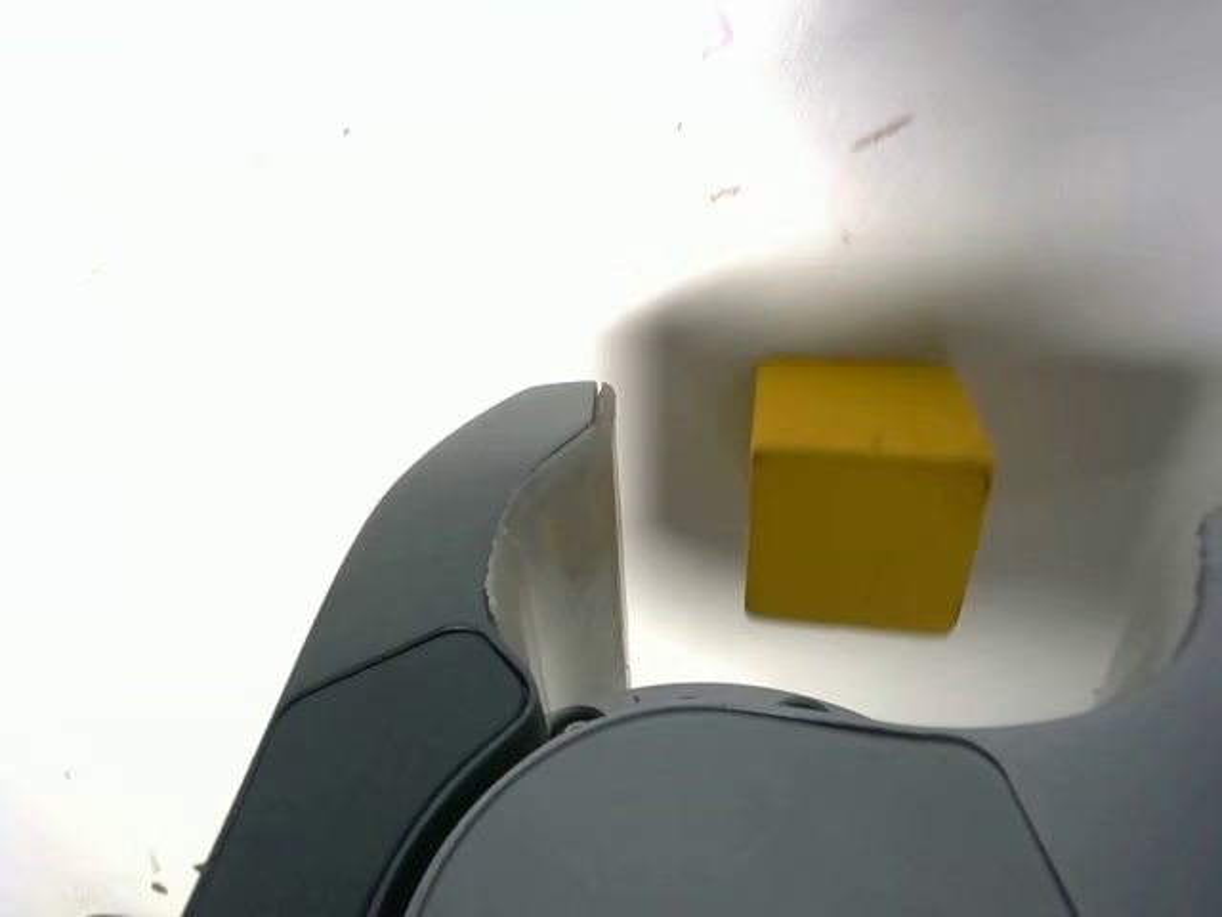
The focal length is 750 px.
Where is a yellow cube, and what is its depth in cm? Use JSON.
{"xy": [871, 453], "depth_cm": 12.5}
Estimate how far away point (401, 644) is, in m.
0.073
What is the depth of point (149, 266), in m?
0.181
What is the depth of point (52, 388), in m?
0.209
